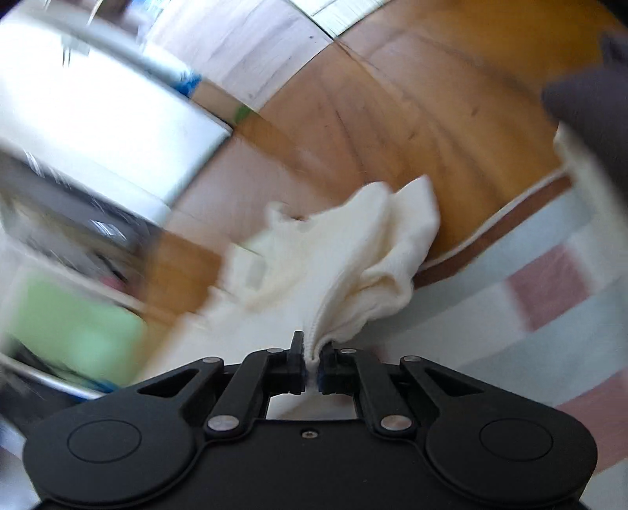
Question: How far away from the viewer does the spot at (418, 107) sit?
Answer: approx. 386 millimeters

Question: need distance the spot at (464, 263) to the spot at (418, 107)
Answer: approx. 290 millimeters

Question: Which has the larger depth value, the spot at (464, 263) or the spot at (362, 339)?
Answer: the spot at (362, 339)

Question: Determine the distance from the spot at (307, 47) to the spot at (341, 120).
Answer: approx. 619 millimeters

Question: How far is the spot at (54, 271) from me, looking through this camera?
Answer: approx. 931 millimeters

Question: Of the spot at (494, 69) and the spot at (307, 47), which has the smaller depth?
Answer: the spot at (494, 69)

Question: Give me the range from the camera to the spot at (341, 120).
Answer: approx. 543 millimeters

